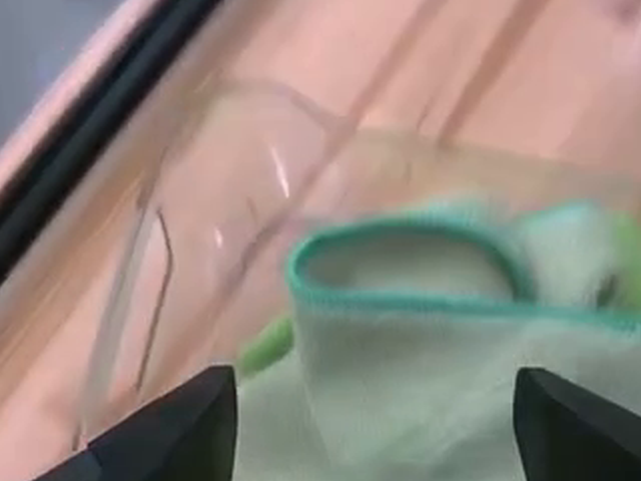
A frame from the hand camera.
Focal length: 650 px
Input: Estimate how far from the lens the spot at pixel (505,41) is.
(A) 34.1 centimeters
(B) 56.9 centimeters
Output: (A) 34.1 centimeters
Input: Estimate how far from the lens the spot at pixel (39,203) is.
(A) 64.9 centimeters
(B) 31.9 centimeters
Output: (B) 31.9 centimeters
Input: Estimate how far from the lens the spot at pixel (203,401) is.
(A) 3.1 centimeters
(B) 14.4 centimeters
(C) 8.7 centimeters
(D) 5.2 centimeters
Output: (C) 8.7 centimeters
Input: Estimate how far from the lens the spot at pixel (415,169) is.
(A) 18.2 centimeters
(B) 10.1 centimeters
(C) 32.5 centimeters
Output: (C) 32.5 centimeters
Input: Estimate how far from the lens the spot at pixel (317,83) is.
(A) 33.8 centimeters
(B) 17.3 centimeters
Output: (A) 33.8 centimeters
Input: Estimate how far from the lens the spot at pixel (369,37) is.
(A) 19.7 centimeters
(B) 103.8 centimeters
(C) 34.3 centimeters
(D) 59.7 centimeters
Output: (C) 34.3 centimeters
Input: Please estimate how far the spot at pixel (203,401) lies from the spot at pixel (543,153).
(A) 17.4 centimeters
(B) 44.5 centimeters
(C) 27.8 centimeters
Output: (C) 27.8 centimeters
